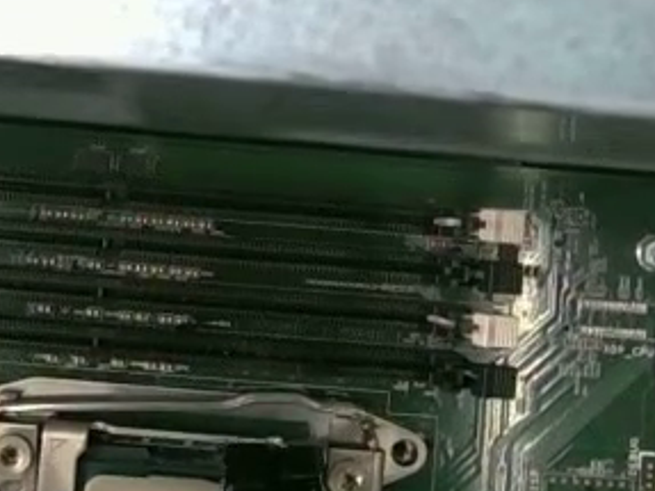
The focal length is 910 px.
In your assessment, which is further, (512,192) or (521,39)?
(512,192)

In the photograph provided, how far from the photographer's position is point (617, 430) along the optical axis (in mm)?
209

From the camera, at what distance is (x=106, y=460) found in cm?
18.7

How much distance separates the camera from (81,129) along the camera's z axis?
0.188 metres

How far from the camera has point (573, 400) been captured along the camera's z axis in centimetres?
20.7

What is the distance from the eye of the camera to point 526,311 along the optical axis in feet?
0.671

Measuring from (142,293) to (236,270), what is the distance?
20 millimetres

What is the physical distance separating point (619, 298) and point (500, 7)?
0.171 m

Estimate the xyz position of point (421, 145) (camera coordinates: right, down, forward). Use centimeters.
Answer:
(1.9, -2.1, 19.4)

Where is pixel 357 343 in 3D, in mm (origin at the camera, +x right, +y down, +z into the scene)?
(6, 20, 197)

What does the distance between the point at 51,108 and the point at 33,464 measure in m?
0.073

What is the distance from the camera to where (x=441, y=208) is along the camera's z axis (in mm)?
198

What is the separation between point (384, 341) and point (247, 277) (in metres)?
0.032

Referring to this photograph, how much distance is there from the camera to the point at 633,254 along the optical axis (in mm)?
208

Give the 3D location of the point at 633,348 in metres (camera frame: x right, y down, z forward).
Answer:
(0.065, 0.021, 0.209)

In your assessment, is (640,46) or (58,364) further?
(58,364)

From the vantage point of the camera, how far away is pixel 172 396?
192 millimetres

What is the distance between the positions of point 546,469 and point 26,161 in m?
0.129

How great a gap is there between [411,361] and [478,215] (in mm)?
34

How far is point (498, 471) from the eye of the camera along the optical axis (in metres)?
0.205

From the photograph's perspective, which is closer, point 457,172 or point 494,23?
point 494,23
